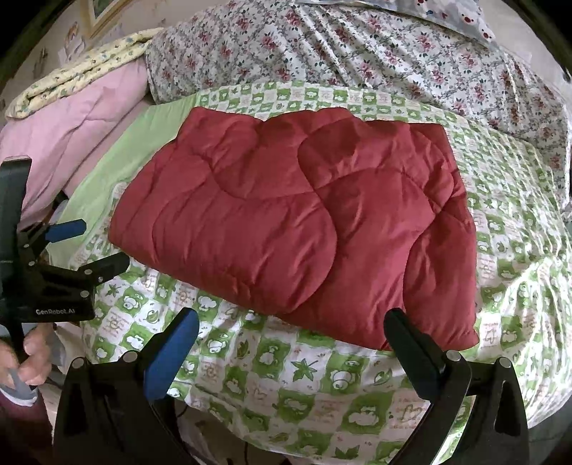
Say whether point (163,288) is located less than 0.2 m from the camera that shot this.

No.

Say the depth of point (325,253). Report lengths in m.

About 0.169 m.

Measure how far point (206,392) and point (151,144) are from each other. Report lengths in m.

About 0.678 m.

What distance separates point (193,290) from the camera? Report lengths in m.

About 0.271 m.

